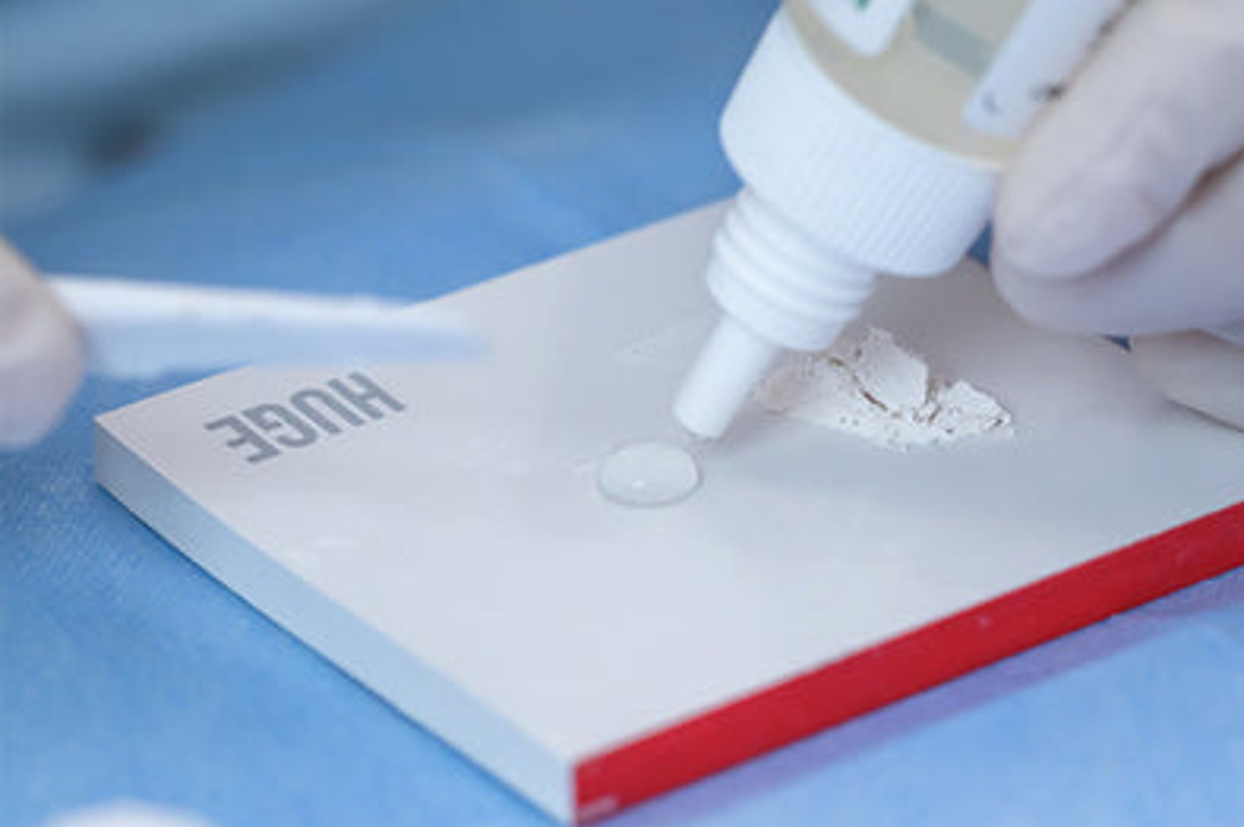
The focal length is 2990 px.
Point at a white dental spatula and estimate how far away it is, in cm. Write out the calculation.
Position in the image: (247, 326)
Edge pixels: (71, 314), (478, 339)
Size in pixels = sqrt((478 - 71)**2 + (339 - 314)**2) = 408 px
Real size ~ 3.1 cm
Depth = focal length * real size / size in pixels = 2990 * 3.1 / 408 = 22.7 cm
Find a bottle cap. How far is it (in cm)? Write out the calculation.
Position in the image: (816, 219)
Edge pixels: (708, 437), (869, 112)
Size in pixels = sqrt((869 - 708)**2 + (437 - 112)**2) = 363 px
Real size ~ 2.9 cm
Depth = focal length * real size / size in pixels = 2990 * 2.9 / 363 = 23.9 cm
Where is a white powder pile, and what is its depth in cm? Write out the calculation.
Position in the image: (879, 396)
Edge pixels: (765, 380), (1011, 418)
Size in pixels = sqrt((1011 - 765)**2 + (418 - 380)**2) = 249 px
Real size ~ 2.3 cm
Depth = focal length * real size / size in pixels = 2990 * 2.3 / 249 = 27.6 cm
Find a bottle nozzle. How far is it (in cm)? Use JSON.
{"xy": [724, 377], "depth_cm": 25.5}
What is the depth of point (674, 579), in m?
0.245
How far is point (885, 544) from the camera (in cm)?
25.0
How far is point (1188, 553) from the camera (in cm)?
25.9
